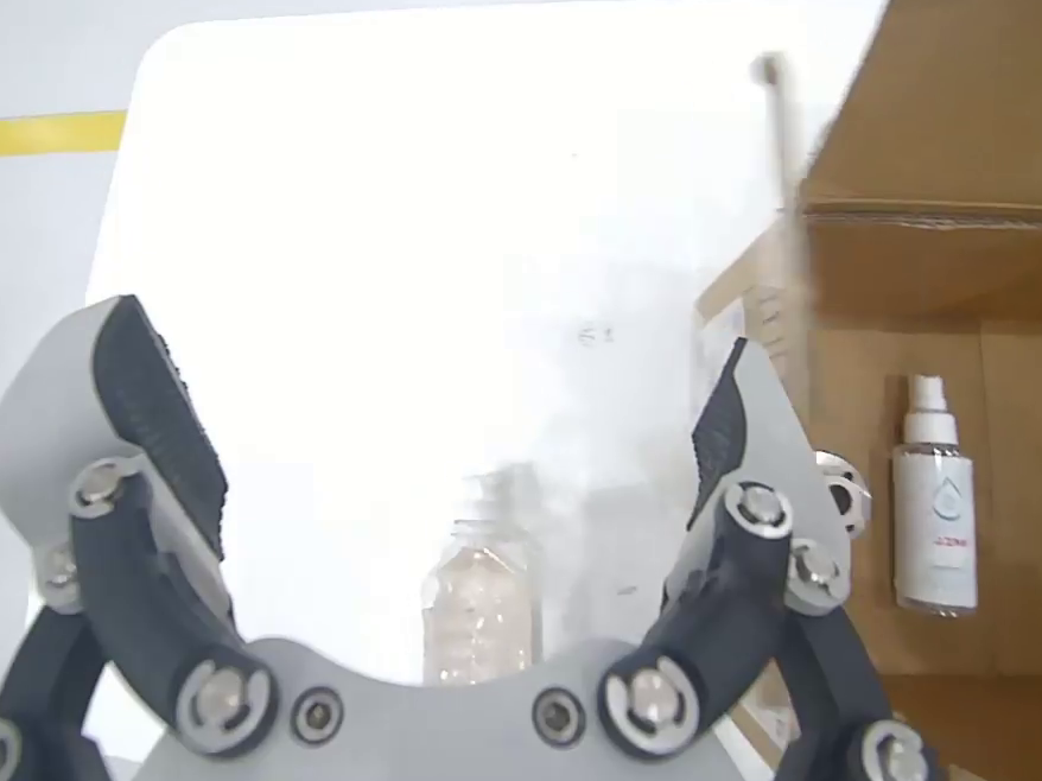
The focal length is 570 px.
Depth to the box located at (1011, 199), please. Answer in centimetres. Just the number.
23.4
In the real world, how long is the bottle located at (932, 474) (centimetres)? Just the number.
14.1
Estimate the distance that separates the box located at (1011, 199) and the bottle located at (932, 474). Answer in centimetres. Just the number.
17.9
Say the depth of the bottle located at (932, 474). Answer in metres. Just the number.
0.328
